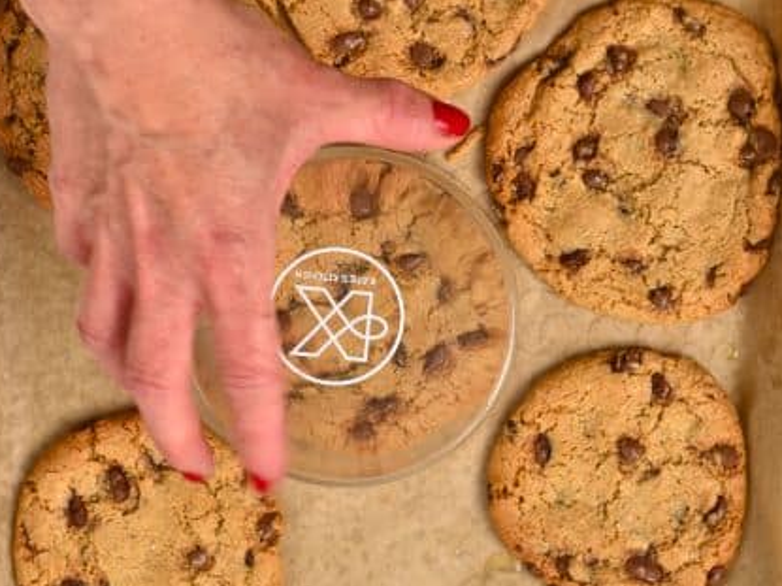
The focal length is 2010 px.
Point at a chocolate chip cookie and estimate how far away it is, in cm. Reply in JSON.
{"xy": [645, 157], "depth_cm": 60.9}
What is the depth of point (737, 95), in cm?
60.4
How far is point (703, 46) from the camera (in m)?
0.608
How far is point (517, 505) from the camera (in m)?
0.608
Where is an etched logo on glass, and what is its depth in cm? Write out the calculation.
Position in the image: (338, 315)
Edge pixels: (326, 247), (349, 383)
Span in pixels = √((349 − 326)² + (383 − 247)²) = 138 px
Actual span ≈ 4.1 cm
Depth = focal length × actual span / span in pixels = 2010 × 4.1 / 138 = 59.7 cm
